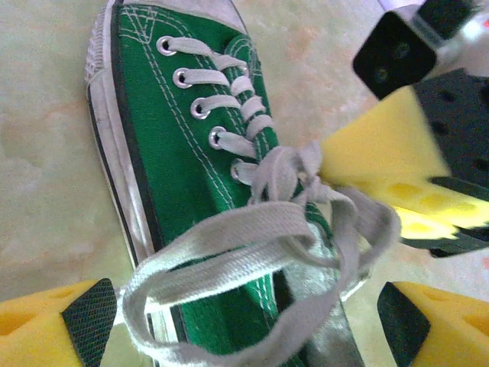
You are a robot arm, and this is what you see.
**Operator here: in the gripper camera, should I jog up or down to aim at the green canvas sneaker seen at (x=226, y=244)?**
up

